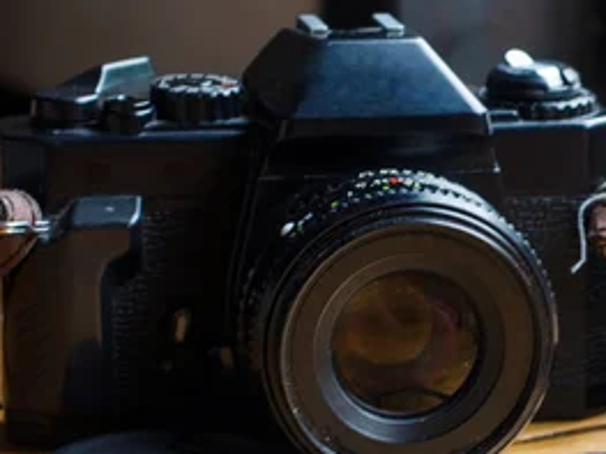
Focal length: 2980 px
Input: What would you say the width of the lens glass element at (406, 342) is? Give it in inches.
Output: Close to 1.3 inches.
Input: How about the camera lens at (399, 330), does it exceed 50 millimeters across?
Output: yes
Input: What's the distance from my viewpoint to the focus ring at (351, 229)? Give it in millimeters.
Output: Looks like 616 millimeters.
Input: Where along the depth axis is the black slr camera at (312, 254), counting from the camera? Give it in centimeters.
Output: The depth is 61.4 centimeters.
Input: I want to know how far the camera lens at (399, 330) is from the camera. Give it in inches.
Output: Roughly 25.1 inches from the viewpoint.
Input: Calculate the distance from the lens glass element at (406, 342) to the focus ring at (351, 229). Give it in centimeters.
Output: About 3.4 centimeters apart.
